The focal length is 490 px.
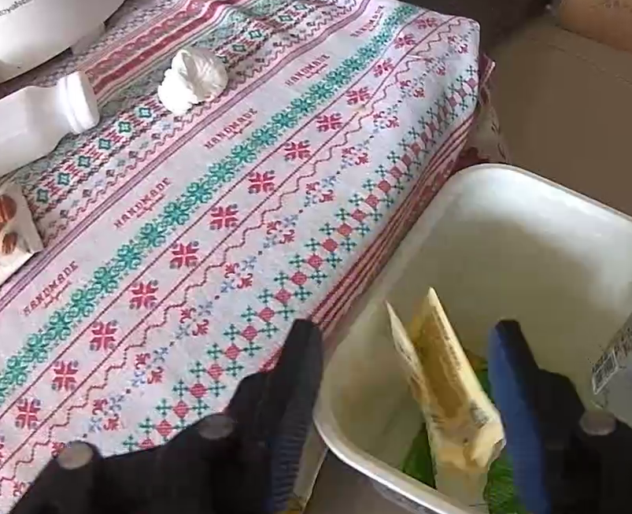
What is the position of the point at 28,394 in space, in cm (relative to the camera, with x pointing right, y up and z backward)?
(-13.8, -6.6, -19.4)

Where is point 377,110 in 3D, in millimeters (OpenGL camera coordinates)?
(33, 83, -263)

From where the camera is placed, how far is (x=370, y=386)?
0.300 m

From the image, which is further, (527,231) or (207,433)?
(527,231)

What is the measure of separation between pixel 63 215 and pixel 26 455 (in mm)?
137

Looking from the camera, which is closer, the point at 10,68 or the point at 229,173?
the point at 229,173

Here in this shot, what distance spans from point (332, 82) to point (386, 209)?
0.109 m

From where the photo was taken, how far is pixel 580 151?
661 millimetres

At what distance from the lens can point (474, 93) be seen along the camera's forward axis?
0.285 meters

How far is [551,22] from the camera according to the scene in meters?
0.896

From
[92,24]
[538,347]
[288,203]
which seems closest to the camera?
[288,203]

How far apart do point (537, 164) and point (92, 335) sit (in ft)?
2.105

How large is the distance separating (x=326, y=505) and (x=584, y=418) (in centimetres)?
41.5

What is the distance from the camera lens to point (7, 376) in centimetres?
20.0

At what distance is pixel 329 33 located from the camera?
32.8 cm

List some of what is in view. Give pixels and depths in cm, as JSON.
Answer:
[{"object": "white bin", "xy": [591, 221], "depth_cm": 28.3}]

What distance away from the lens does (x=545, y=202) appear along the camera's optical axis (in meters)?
0.298

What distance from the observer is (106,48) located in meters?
0.362
